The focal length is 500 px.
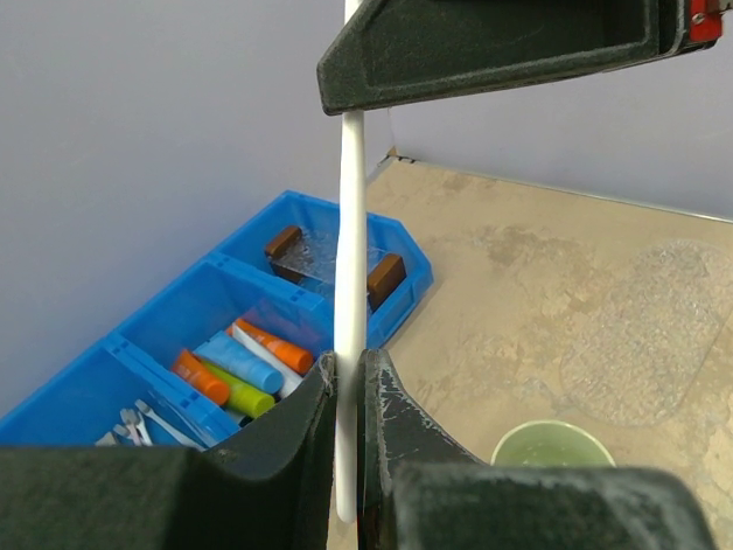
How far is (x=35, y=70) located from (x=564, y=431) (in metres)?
0.576

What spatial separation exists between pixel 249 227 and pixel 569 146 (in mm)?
494

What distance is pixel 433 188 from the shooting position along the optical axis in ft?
2.753

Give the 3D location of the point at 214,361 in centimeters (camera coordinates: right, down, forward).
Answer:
(-18.2, 10.3, 60.6)

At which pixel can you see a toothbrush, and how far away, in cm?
(350, 228), 14.0 cm

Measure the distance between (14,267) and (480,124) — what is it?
2.227ft

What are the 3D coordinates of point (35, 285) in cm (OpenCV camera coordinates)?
(-35.1, 1.1, 54.1)

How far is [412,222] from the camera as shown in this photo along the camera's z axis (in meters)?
0.787

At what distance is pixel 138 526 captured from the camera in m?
0.032

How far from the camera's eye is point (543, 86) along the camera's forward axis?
0.725 meters

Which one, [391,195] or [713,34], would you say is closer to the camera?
[713,34]

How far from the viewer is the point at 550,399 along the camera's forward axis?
51.1 centimetres

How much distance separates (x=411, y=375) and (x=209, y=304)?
0.275 m

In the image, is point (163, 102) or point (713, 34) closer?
point (713, 34)

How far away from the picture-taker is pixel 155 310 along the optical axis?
0.603 meters

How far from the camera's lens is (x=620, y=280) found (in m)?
0.604

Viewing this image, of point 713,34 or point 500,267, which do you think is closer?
point 713,34

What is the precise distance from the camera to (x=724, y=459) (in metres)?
0.428
